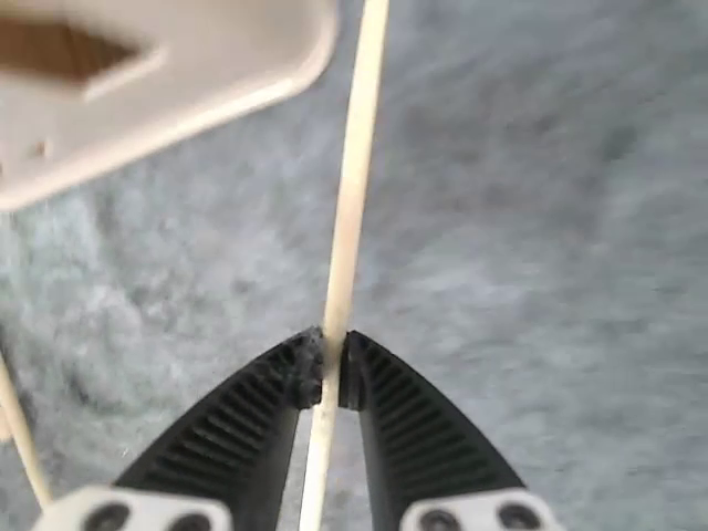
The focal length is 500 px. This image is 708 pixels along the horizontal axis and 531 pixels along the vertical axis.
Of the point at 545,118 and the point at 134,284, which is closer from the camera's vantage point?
the point at 545,118

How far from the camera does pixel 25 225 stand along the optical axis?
0.192 metres

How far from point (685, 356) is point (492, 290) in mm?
58

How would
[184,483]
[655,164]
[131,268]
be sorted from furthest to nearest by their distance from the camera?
[131,268] > [655,164] > [184,483]

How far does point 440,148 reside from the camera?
152 mm

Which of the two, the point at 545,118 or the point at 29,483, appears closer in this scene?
the point at 545,118

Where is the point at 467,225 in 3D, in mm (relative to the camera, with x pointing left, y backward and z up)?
(-36, -155, 12)

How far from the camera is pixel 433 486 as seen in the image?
0.084 metres

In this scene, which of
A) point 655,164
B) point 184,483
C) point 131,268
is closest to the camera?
point 184,483

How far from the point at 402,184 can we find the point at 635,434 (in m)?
0.106

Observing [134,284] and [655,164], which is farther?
[134,284]

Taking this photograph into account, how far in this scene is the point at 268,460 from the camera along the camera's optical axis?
91mm

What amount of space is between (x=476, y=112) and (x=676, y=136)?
0.176 feet

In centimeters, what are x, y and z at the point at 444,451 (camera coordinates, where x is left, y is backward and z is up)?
(-1.7, -9.1, -3.4)

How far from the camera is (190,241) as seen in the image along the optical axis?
177mm

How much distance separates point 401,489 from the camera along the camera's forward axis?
0.273ft

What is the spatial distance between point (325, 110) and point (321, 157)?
15mm

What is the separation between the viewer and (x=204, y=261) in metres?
0.178

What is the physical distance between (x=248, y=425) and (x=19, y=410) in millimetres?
170

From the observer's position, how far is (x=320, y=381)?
122mm

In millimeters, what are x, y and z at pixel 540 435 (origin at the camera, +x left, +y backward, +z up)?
(-62, -163, -56)

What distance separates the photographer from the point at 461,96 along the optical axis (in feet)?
0.485

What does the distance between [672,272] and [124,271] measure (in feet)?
0.591
